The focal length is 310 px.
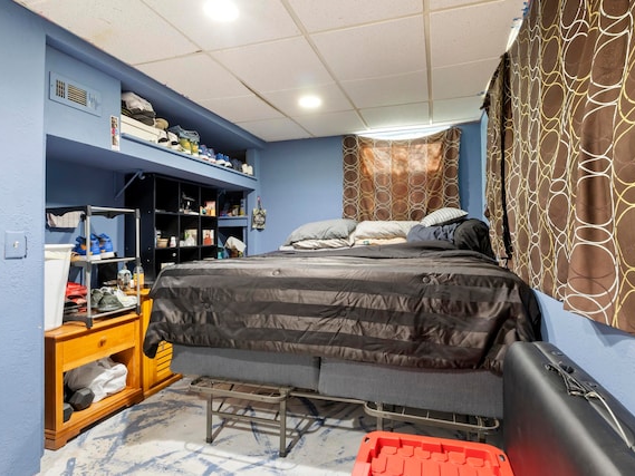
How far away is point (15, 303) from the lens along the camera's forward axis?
151 centimetres

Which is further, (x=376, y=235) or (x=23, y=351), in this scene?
(x=376, y=235)

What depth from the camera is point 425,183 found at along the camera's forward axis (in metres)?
3.28

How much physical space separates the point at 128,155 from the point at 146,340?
1.28m

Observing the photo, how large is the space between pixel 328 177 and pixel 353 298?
2498 millimetres

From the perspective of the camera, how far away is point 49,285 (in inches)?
68.8

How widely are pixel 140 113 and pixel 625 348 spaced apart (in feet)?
9.38

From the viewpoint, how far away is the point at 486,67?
2.10 meters

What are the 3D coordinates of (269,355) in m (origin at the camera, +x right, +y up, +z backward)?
(-0.24, -0.60, -1.60)

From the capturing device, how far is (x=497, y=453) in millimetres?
1127

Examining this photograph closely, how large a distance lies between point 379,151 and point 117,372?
120 inches

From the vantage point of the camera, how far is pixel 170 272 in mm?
1797

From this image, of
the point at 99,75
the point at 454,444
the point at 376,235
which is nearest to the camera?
the point at 454,444

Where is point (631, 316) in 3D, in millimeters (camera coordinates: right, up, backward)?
(663, -165, -641)

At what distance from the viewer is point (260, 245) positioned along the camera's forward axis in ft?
13.2

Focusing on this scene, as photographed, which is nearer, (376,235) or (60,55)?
(60,55)

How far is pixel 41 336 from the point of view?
162 centimetres

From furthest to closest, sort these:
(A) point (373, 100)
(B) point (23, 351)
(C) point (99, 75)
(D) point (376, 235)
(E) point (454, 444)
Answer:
(D) point (376, 235), (A) point (373, 100), (C) point (99, 75), (B) point (23, 351), (E) point (454, 444)

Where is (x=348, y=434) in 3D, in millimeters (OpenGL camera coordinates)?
(175, -1090, -1731)

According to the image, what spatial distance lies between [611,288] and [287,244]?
2778mm

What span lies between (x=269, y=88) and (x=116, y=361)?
2265 millimetres

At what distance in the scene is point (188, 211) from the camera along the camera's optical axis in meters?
3.34

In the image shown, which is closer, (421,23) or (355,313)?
(355,313)
